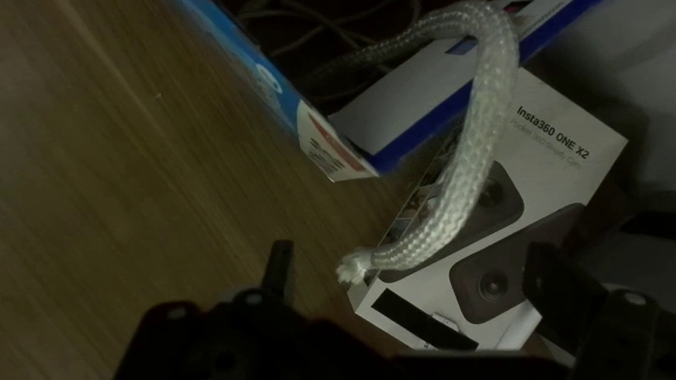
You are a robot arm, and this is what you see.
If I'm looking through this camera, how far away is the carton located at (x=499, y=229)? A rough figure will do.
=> 33 cm
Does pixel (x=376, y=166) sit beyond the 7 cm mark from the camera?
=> Yes
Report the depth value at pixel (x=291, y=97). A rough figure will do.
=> 16 cm
